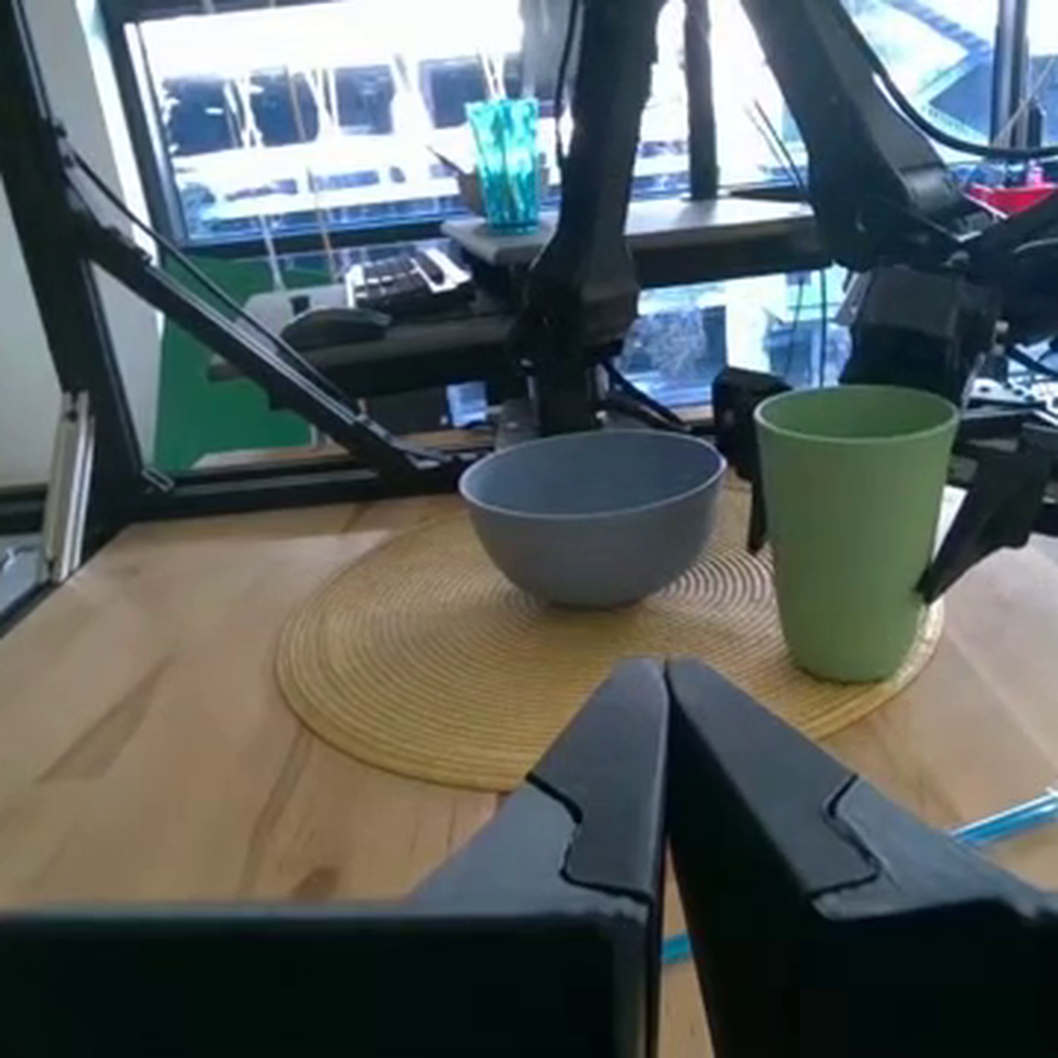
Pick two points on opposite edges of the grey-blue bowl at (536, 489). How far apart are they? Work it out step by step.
Actual size ≈ 12.3 cm
Edges: (471, 518), (712, 518)
Apparent size = 712 - 471 = 241 px
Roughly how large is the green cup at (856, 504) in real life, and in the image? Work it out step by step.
Actual size ≈ 13.6 cm
Edges: (856, 386), (856, 680)
Apparent size = 680 - 386 = 294 px
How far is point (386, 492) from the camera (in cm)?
75.0
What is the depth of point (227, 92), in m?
3.200
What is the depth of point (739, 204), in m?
1.340
